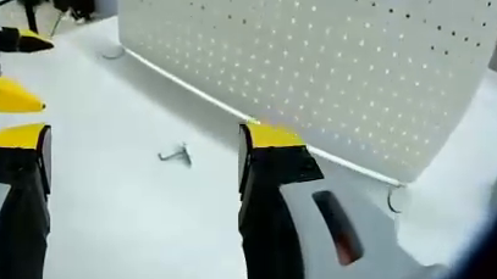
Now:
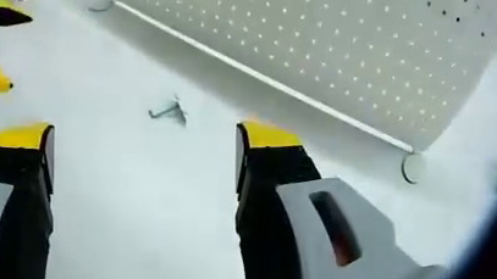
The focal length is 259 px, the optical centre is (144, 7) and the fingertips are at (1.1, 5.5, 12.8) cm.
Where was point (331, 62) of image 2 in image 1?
[328, 98]
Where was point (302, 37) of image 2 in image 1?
[301, 76]
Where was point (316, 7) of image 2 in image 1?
[314, 50]
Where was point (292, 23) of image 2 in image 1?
[292, 65]
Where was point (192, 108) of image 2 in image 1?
[198, 152]
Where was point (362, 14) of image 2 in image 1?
[355, 54]
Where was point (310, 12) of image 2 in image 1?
[309, 55]
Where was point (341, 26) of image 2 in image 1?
[336, 65]
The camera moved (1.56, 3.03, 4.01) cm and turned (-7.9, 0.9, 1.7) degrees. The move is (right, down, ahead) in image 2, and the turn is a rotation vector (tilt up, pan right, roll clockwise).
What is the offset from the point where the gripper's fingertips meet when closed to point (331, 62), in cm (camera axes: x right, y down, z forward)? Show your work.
In image 1: (328, 98)
Lens distortion: too large to triangulate
Estimated depth ≈ 26.5 cm
Right of the camera ≈ 24.2 cm
Down from the camera ≈ 7.2 cm
From the fingertips = (right, down, depth) - fingertips = (24.2, 7.2, 26.5) - (1.1, 5.5, 12.8) = (23.1, 1.7, 13.7) cm
Between the fingers? no
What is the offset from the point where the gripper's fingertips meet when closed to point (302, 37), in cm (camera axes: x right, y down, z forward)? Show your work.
In image 1: (301, 76)
Lens distortion: too large to triangulate
Estimated depth ≈ 29.0 cm
Right of the camera ≈ 20.5 cm
Down from the camera ≈ 3.9 cm
From the fingertips = (right, down, depth) - fingertips = (20.5, 3.9, 29.0) - (1.1, 5.5, 12.8) = (19.4, -1.6, 16.2) cm
Between the fingers? no
